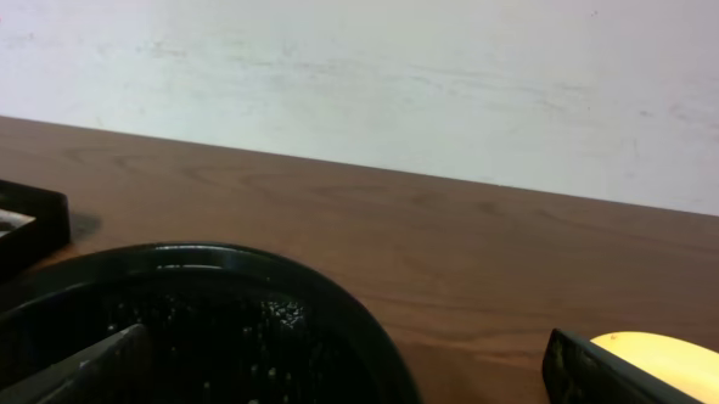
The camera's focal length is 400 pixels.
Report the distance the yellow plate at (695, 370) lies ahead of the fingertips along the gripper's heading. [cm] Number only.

14.5

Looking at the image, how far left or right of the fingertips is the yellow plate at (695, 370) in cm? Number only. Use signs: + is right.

25.6

